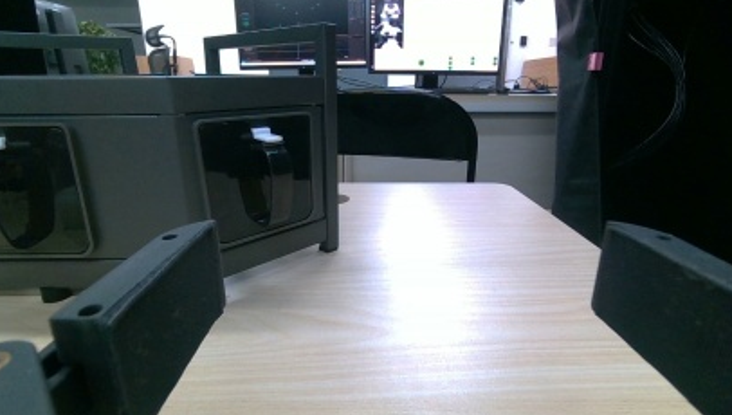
<question>Kindly provide the distance between the tray at pixel column 152, row 163 and the spot at pixel column 466, row 383. Report lengths in centimetres. Leave out the unit.</question>
<answer>14.1</answer>
<question>Quick one: depth of the spot at pixel column 247, row 224 (centimetres)? Leave out the unit.</question>
<answer>18.4</answer>
<question>Give an estimate of the distance between the spot at pixel column 206, row 154 and the spot at pixel column 320, row 212. Report lengths in centimetres. Leave out the unit.</question>
<answer>7.3</answer>
<question>Is the tray at pixel column 152, row 163 nearer to the camera than the spot at pixel column 377, row 138, or the other way round?</question>
<answer>tray at pixel column 152, row 163</answer>
<question>Which is farther from the spot the photo was taken from, the spot at pixel column 466, row 383 or the spot at pixel column 206, row 154?</question>
<answer>spot at pixel column 206, row 154</answer>
